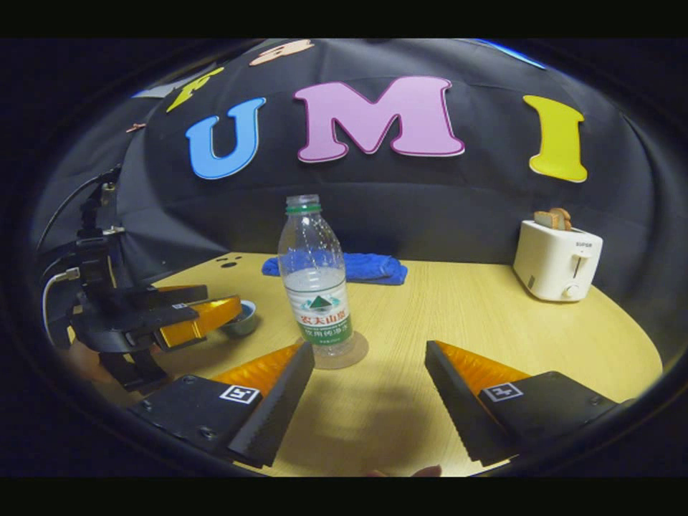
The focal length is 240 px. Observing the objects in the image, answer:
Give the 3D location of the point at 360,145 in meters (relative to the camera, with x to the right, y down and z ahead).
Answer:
(0.029, -0.284, 0.449)

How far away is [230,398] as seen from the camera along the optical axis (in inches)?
2.76

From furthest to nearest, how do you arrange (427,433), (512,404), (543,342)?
1. (543,342)
2. (427,433)
3. (512,404)

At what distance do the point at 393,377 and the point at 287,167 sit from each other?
1.805 feet

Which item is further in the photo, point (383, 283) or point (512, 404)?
point (383, 283)

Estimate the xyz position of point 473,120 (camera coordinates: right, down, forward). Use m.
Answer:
(0.268, -0.347, 0.349)

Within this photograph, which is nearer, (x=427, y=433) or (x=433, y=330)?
(x=427, y=433)

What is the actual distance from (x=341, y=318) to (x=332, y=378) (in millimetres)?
83

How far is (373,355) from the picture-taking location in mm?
254

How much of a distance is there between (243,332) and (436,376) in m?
0.29

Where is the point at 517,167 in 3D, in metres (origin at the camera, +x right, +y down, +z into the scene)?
(0.381, -0.239, 0.363)

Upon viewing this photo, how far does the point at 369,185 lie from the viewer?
19.47 inches

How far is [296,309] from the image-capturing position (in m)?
0.22

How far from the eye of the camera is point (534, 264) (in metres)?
0.32

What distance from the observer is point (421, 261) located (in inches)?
21.76

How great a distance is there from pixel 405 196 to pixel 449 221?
0.12 meters

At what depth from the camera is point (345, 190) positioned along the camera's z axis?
517 mm

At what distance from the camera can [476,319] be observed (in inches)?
11.58

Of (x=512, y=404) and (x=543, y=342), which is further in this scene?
(x=543, y=342)

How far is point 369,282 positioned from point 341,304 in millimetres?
256

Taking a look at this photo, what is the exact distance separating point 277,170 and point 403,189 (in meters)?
0.32

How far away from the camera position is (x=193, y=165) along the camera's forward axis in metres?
0.56

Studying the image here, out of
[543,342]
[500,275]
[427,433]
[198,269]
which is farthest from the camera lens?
[198,269]
